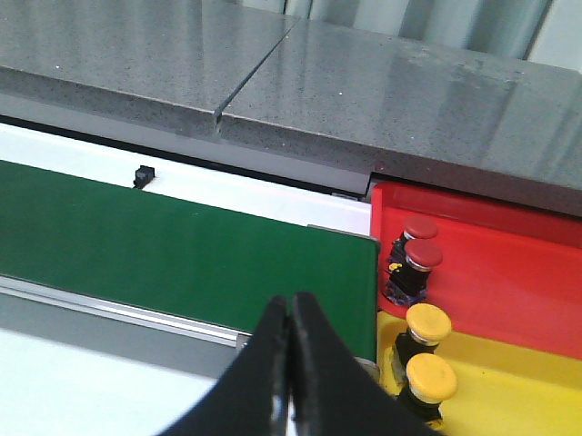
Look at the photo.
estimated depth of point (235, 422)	63 mm.
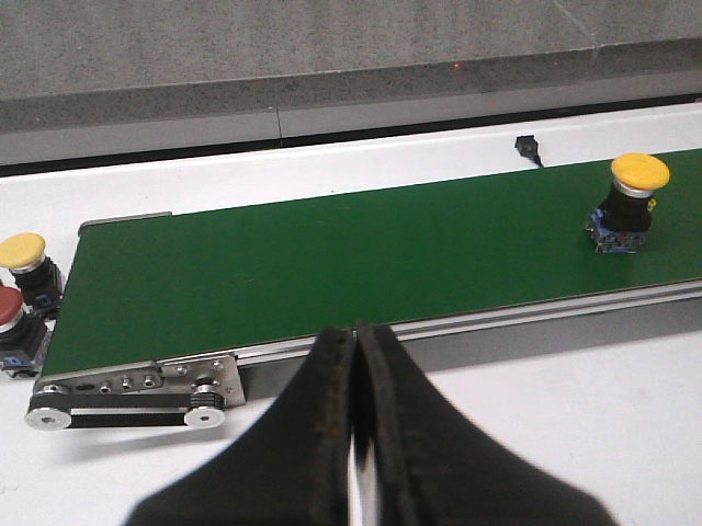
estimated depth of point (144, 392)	372 mm.
